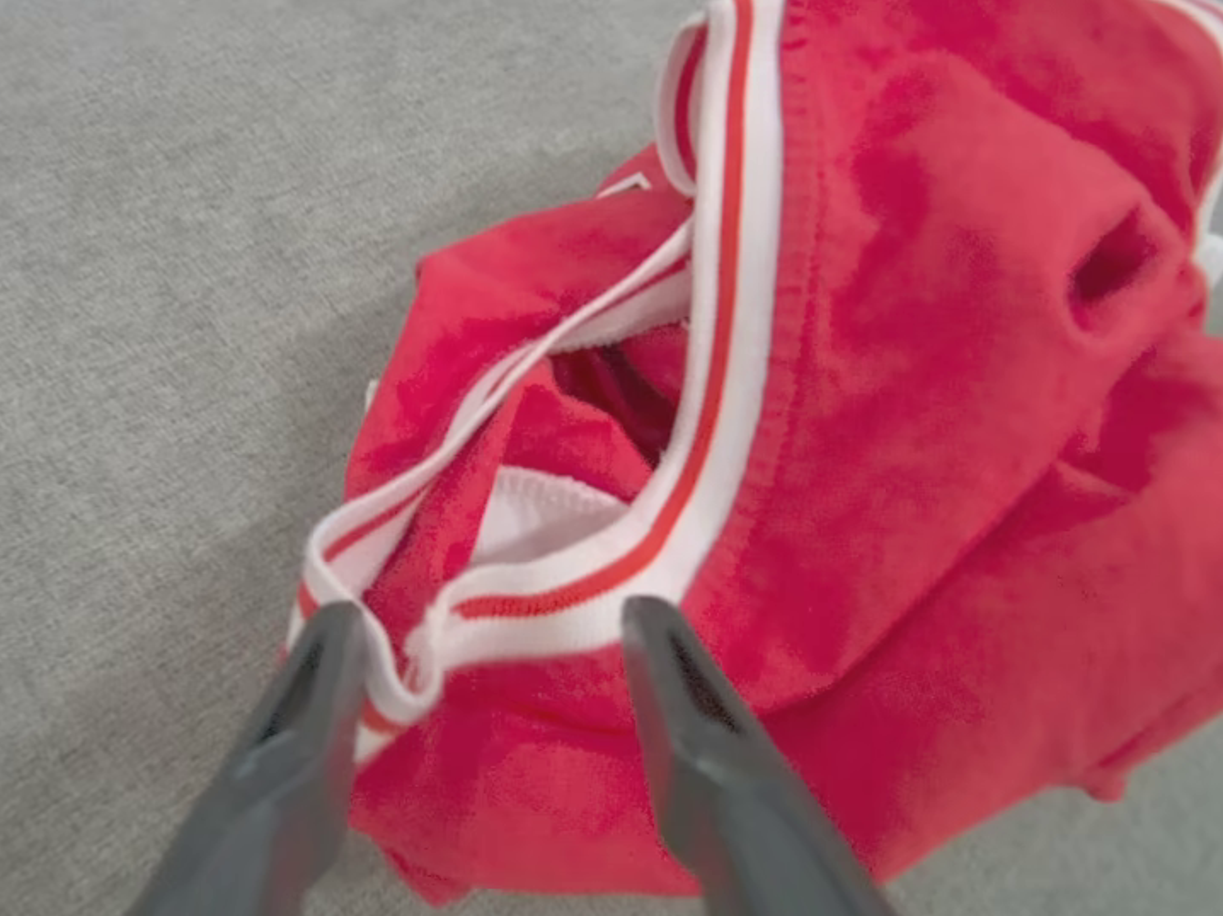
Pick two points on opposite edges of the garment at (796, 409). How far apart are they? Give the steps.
Actual span ≈ 14.5 cm
Edge pixels: (673, 46), (943, 839)
Span in the image = √((943 − 673)² + (839 − 46)²) = 838 px
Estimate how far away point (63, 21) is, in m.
0.236
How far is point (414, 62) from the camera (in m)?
0.252
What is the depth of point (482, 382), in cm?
14.7
